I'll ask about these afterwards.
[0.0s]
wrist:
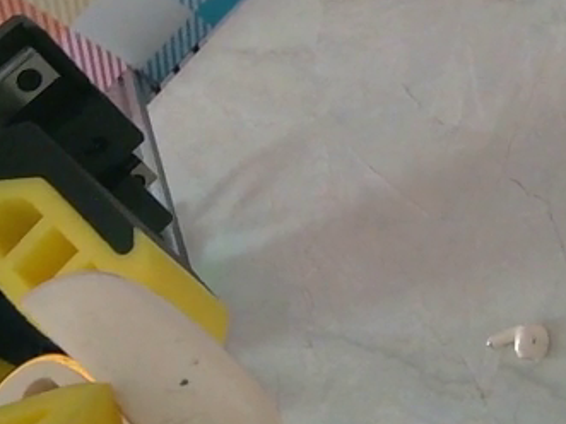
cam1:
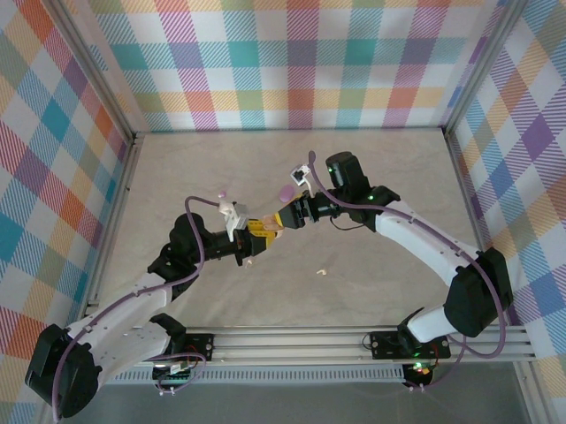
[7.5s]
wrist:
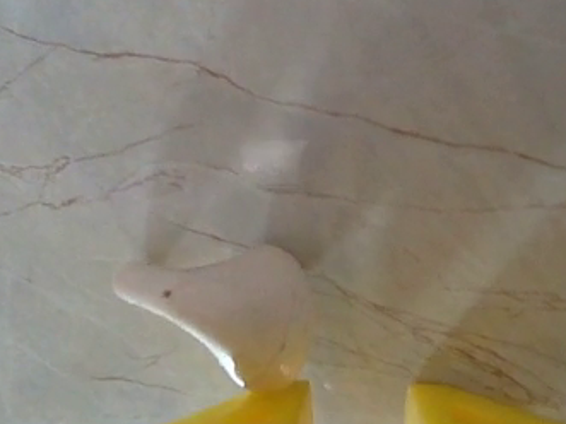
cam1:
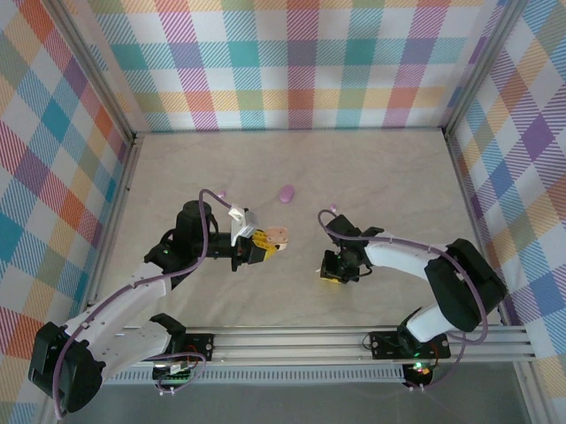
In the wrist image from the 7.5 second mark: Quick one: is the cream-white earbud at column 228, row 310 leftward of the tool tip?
yes
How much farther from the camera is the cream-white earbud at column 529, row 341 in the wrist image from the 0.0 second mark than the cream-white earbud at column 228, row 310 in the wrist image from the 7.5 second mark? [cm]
23.3 cm
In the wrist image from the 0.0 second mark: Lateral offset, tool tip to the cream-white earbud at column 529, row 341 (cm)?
8.3 cm right
